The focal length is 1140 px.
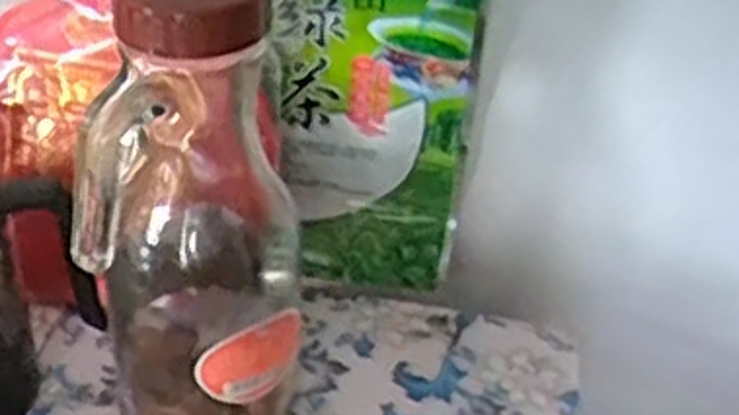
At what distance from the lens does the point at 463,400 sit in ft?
2.022

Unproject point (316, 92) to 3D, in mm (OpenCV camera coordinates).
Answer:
(-30, -64, 635)

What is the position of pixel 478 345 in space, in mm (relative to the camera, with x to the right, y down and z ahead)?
(61, 77, 648)

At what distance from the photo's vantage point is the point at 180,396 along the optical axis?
548 millimetres

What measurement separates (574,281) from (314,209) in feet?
0.513

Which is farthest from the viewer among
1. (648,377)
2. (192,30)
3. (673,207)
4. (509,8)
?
(648,377)

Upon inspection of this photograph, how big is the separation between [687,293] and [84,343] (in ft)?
1.135

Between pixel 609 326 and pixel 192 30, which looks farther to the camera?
pixel 609 326

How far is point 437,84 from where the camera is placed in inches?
24.11

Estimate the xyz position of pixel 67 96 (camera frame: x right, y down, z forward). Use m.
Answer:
(-0.165, -0.061, 0.609)

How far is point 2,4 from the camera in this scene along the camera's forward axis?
0.625m

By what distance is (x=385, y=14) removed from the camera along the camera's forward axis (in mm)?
593

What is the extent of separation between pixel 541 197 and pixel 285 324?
192 mm

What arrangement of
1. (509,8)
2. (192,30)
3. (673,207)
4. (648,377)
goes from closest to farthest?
1. (192,30)
2. (509,8)
3. (673,207)
4. (648,377)

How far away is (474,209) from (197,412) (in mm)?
208

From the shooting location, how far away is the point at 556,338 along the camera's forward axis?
0.655 meters

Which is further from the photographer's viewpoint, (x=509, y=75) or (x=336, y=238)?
(x=336, y=238)

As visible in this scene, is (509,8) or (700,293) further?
(700,293)

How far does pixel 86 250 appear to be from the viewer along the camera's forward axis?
0.460 metres

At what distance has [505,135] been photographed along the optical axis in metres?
0.636

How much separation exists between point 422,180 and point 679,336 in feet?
0.589

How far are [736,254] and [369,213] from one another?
8.25 inches

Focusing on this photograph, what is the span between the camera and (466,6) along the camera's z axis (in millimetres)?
575
